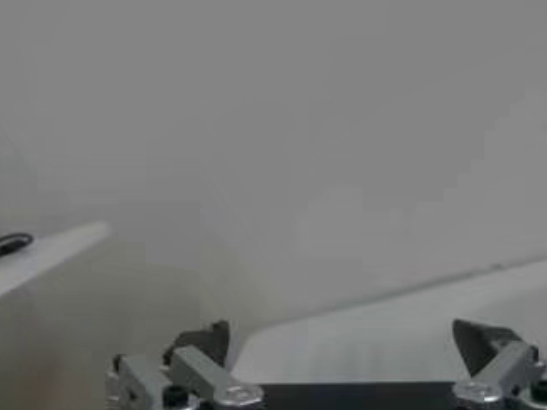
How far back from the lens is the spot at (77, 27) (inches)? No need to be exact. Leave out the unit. 29
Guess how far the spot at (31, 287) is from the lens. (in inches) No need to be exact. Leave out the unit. 33
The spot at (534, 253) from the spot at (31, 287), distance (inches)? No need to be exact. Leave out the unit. 28
